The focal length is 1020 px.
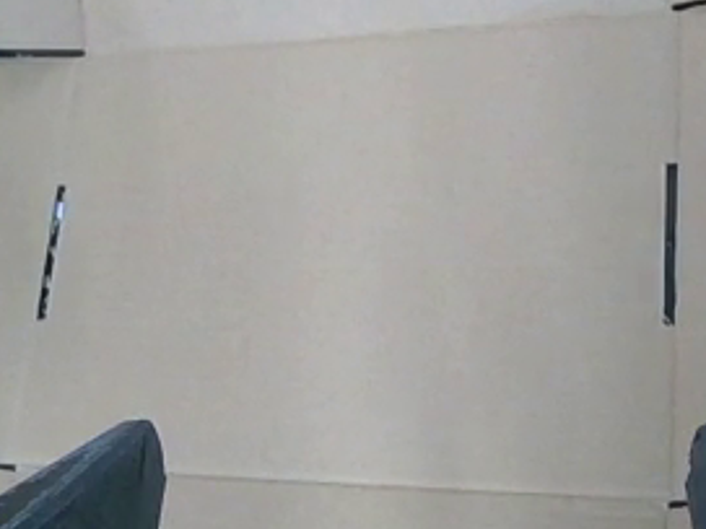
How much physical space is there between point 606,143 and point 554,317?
0.068 m

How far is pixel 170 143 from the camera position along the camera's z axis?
0.439m

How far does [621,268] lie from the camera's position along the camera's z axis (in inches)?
14.03

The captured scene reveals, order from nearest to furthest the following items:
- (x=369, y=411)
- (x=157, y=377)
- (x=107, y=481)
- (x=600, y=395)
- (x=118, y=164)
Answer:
(x=107, y=481), (x=600, y=395), (x=369, y=411), (x=157, y=377), (x=118, y=164)

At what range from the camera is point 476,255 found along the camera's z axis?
0.377 metres

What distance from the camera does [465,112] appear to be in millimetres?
395

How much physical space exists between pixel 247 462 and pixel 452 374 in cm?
8.5

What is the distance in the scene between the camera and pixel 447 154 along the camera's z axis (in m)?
0.393

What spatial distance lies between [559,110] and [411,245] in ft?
0.248

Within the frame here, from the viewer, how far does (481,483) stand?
35.2 cm

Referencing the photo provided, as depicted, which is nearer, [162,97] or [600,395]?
[600,395]

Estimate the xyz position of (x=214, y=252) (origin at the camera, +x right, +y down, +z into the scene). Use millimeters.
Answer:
(-55, -4, 416)

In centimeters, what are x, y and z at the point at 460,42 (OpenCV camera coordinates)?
(4.3, -8.7, 40.5)

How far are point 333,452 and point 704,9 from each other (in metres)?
0.215

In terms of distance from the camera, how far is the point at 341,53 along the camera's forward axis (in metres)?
0.423

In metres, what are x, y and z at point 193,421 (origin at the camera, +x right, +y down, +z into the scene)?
(-0.061, 0.061, 0.397)

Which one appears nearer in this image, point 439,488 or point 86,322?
point 439,488

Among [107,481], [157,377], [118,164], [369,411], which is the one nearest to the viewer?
[107,481]

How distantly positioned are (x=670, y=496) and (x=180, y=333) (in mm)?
199

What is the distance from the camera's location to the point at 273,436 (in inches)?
15.11

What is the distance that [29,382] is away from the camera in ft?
1.408

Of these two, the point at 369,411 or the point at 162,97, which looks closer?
the point at 369,411

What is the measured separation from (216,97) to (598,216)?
17.1cm
